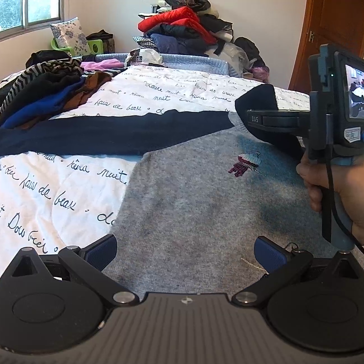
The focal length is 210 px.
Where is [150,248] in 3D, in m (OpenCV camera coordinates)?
(-0.033, 0.070, 0.212)

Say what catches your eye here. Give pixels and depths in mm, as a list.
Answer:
- grey sweater (203, 201): 252 mm

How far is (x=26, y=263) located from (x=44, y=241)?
159 mm

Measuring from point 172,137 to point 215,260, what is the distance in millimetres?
223

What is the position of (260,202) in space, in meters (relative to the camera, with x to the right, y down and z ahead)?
(0.101, 0.026, 0.256)

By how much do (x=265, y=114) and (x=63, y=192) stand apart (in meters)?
0.269

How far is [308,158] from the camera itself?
0.187m

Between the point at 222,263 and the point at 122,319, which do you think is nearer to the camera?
the point at 122,319

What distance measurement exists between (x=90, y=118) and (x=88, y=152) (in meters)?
0.114

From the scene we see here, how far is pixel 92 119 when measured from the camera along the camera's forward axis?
38.7 cm

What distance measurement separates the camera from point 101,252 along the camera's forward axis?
109 mm

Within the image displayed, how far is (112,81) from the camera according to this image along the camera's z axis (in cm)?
57.9

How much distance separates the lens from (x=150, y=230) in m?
0.228

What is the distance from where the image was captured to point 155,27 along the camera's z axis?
148.6 cm

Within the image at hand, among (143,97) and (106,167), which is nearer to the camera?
(106,167)

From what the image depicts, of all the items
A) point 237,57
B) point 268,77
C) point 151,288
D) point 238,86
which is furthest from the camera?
point 268,77

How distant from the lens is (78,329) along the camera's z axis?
41 mm

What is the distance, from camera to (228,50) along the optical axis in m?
1.674
